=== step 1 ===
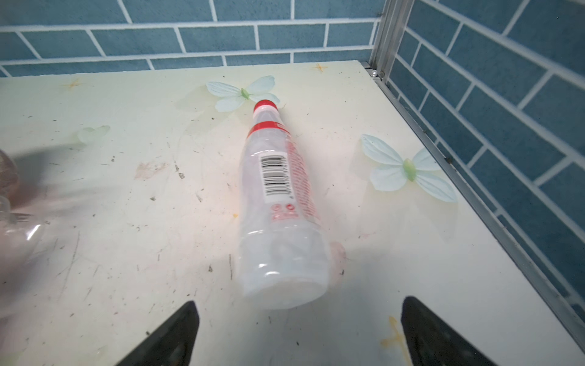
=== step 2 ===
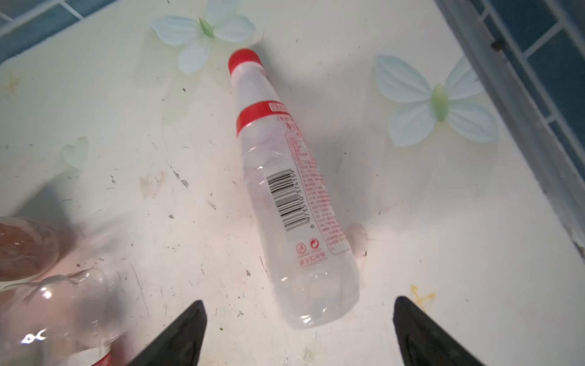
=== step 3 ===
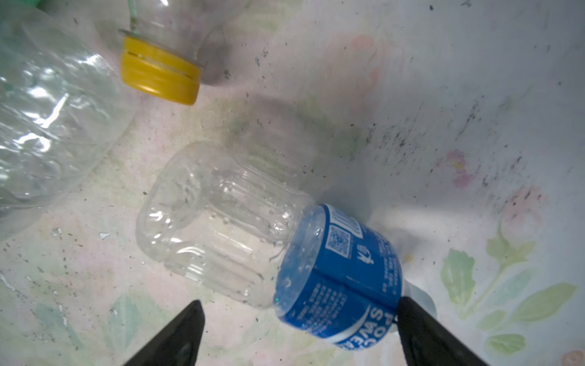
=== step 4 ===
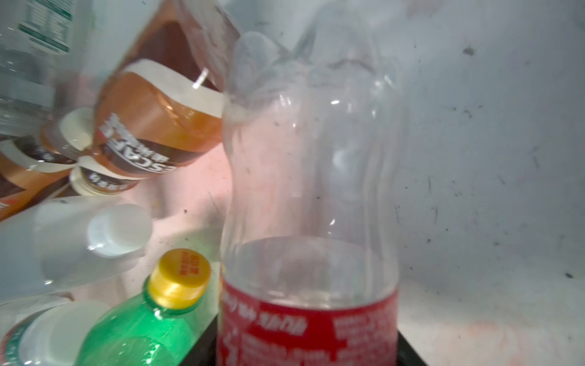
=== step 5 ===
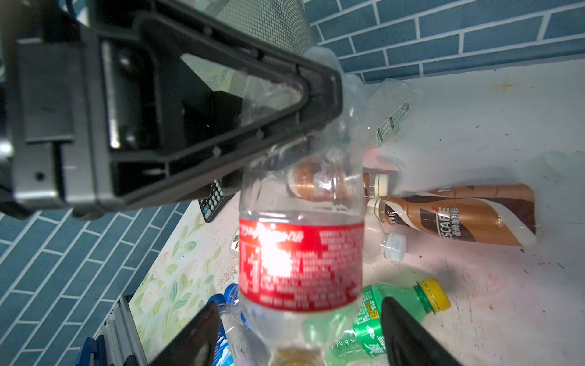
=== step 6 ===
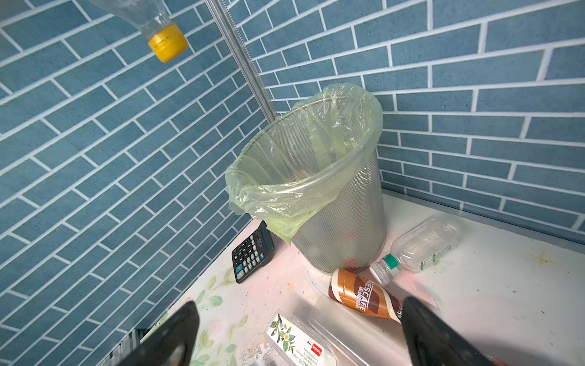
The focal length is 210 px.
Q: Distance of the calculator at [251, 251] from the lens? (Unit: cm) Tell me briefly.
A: About 60.2 cm.
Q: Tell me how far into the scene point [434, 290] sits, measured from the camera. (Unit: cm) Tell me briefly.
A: Somewhere near 38.0 cm.
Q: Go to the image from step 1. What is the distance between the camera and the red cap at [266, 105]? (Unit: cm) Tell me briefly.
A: Roughly 23.3 cm from the viewpoint.
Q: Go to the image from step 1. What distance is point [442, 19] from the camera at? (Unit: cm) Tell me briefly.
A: 28.7 cm or so.
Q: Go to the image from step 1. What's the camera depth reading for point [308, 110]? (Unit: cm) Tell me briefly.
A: Point [308, 110] sits about 28.6 cm away.
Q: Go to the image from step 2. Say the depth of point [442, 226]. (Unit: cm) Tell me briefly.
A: It's roughly 16.5 cm from the lens.
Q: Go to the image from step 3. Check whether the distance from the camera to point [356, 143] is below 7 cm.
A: no
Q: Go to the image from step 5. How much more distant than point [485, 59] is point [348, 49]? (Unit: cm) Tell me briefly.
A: Depth difference is 10.4 cm.
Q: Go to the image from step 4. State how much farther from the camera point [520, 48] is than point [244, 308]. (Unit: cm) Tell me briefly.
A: That's about 3.4 cm.
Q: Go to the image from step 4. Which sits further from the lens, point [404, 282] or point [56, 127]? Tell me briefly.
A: Point [56, 127] lies farther out.
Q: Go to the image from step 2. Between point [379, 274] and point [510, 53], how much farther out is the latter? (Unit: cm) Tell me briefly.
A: by 4.7 cm
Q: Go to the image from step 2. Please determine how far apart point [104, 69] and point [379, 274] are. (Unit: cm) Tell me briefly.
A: Close to 34.8 cm.
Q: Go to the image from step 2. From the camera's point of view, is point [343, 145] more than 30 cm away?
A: no
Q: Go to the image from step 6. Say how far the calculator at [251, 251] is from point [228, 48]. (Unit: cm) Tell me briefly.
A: About 56.3 cm apart.
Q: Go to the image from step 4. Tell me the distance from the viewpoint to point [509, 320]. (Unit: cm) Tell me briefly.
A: Point [509, 320] sits about 9.7 cm away.
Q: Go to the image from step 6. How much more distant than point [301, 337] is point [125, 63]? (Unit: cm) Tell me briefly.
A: Looks like 11.5 cm.
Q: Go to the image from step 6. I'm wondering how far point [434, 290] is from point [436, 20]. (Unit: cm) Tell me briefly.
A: I get 40.9 cm.
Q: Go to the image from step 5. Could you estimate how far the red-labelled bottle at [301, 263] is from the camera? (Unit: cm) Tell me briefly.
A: It's 7.8 cm away.
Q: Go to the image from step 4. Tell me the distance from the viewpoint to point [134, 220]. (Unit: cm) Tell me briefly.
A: 13.9 cm.
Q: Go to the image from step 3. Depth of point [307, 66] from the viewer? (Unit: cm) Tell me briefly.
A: I'd estimate 12.4 cm.
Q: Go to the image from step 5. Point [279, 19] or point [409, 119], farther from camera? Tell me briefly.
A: I think point [409, 119].
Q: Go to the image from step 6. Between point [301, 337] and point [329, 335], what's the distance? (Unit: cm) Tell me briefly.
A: I'd say 4.8 cm.
